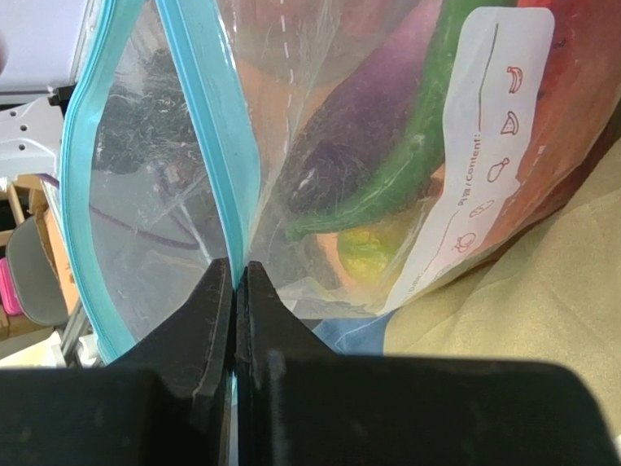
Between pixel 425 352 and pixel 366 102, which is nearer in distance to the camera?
pixel 366 102

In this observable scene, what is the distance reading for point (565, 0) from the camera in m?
0.178

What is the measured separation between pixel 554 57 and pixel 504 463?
0.597 feet

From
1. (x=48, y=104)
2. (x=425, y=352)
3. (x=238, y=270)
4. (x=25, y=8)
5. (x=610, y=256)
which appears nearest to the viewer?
(x=238, y=270)

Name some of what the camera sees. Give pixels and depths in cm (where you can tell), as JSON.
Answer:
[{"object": "white label", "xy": [481, 149], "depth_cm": 19.0}, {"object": "zip-top bag", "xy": [331, 76]}]

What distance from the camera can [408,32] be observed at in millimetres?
167

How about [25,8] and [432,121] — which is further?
[25,8]

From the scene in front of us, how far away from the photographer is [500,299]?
23.8 centimetres

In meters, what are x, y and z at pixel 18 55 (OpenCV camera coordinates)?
(-0.449, -0.273, 0.739)

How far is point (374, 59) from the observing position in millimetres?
168

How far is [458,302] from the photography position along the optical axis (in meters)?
0.265

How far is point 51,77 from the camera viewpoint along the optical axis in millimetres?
812

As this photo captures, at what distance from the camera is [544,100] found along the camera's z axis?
0.191 meters

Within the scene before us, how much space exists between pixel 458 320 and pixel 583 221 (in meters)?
0.071

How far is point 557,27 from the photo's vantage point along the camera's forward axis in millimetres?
180

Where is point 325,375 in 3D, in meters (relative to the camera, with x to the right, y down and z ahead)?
(0.001, 0.009, 0.035)

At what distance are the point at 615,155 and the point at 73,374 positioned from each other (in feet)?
0.747

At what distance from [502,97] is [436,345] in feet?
0.430
